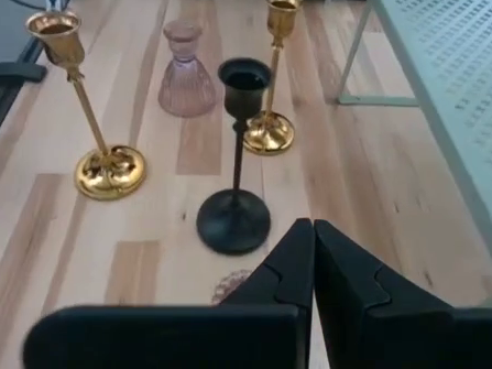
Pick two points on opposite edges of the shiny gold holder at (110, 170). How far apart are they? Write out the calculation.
Actual size ≈ 16.6 cm
Edges: (59, 11), (118, 198)
Apparent size = √((118 − 59)² + (198 − 11)²) = 196 px
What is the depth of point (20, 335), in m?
0.260
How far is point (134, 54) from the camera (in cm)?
48.0
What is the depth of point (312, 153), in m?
0.408
